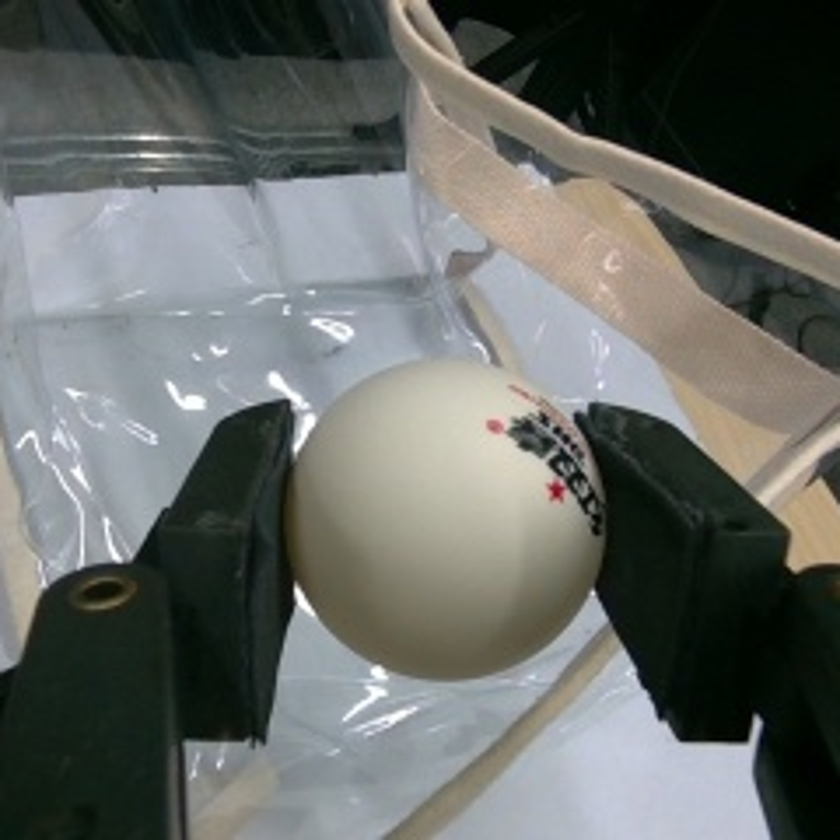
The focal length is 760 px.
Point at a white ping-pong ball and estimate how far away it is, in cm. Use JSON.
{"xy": [442, 495], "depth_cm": 8.1}
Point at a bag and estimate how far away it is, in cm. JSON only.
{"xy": [225, 208], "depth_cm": 38.4}
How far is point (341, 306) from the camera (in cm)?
38.1
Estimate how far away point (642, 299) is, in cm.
24.4
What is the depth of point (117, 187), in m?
0.368
